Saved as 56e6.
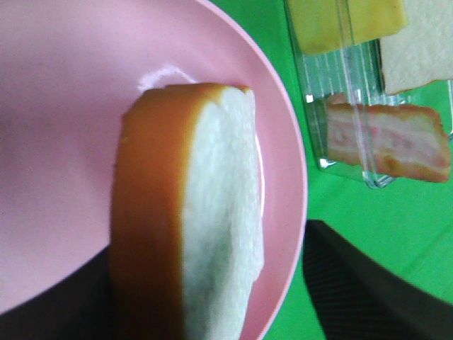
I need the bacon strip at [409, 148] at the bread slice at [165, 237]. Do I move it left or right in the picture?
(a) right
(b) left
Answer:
(b) left
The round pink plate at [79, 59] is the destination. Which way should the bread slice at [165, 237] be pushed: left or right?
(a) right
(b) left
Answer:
(b) left
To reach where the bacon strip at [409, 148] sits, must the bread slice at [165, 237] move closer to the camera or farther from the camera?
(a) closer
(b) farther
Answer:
(b) farther
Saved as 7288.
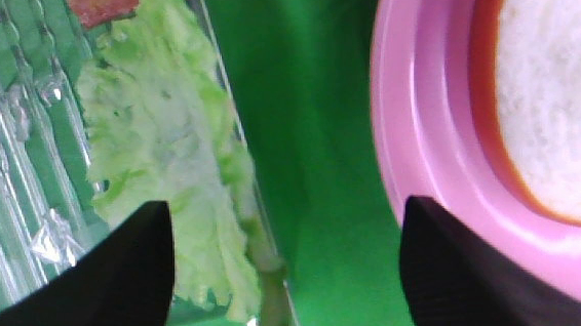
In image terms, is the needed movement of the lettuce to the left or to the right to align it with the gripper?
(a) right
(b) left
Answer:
(a) right
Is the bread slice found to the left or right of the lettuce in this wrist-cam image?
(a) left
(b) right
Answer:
(b) right
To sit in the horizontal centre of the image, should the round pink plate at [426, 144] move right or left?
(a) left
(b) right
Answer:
(a) left
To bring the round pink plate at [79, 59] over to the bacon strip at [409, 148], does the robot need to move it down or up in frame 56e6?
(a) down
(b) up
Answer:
(a) down
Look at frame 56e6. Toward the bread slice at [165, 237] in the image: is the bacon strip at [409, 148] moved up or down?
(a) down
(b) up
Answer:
(a) down
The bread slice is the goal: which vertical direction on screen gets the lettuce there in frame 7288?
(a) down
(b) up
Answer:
(b) up
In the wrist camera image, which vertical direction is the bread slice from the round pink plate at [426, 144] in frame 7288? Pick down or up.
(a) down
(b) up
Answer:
(b) up
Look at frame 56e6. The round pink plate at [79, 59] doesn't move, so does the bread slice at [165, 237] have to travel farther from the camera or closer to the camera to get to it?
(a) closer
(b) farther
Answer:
(b) farther
